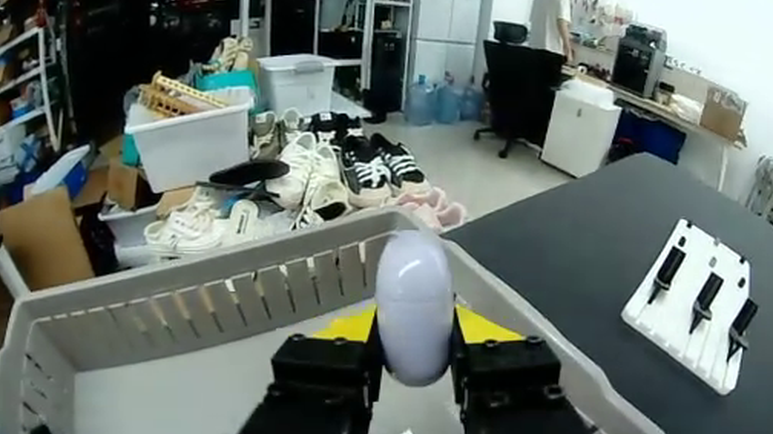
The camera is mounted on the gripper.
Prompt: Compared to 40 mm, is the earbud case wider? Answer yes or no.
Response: No.

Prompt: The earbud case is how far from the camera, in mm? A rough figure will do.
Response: 94 mm.

